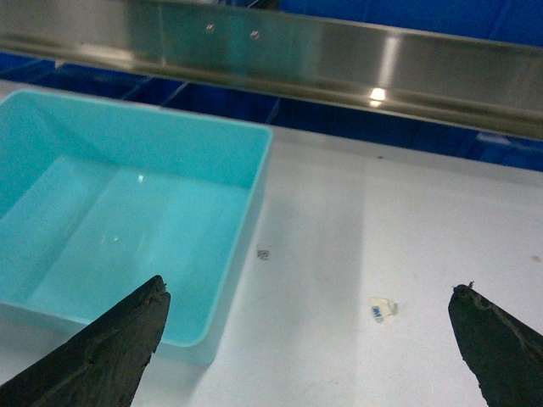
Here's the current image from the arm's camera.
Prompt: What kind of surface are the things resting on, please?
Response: They are resting on a flat, pale white or light grey surface.

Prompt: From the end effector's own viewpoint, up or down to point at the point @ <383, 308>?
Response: Down

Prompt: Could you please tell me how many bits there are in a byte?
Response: There are eight bits in a byte.

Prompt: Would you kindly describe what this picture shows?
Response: It shows an empty teal bin on a pale surface with a few tiny bits lying about, a shiny metal bar running across the back, and two dark gripper fingers at the lower edges.

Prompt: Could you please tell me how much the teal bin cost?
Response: I'm sorry, but the photo doesn't show what the bin cost, so I can't tell.

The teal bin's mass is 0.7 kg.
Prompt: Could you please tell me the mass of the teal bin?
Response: The teal bin's mass is given as 0.7 kg.

